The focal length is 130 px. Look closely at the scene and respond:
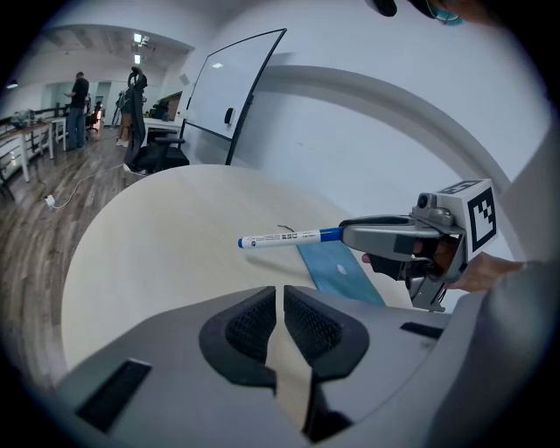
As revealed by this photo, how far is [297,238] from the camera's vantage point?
0.541ft

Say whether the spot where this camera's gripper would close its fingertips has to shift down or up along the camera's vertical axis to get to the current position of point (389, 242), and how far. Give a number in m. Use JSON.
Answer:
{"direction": "up", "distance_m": 0.033}

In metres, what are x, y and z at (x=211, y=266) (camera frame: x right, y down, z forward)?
(-0.092, 0.058, 0.161)

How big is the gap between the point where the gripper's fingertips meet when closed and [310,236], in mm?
70

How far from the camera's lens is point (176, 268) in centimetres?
13.6

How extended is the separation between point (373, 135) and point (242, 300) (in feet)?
3.24

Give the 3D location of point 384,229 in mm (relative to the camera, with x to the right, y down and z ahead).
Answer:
(109, 7, 117)

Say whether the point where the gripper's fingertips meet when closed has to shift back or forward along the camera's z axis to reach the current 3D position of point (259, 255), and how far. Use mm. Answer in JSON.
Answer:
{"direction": "forward", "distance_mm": 104}

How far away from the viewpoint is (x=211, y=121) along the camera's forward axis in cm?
88.2

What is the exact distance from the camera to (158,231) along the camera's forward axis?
0.16m

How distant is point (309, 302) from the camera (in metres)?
0.08

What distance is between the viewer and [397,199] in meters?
0.62

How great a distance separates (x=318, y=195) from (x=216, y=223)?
70.0cm

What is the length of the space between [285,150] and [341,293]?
101.5 centimetres

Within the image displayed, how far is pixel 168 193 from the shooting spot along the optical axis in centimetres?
23.8

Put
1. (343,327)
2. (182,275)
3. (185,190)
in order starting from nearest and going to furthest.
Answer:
(343,327), (182,275), (185,190)

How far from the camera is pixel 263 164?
1083mm

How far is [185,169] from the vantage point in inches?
14.32

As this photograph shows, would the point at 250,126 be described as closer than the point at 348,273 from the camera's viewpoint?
No

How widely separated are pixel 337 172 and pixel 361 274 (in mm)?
717

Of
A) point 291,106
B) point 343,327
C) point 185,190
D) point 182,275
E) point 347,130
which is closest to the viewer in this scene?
point 343,327

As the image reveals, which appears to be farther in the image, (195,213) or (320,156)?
(320,156)

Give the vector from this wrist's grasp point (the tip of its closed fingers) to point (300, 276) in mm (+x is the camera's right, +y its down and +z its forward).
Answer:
(26, 36, 97)

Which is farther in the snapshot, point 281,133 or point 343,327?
point 281,133

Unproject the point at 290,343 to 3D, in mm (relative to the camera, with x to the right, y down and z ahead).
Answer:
(12, 136, 118)

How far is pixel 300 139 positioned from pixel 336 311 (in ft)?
3.44

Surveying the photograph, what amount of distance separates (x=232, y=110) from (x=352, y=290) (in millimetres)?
1128
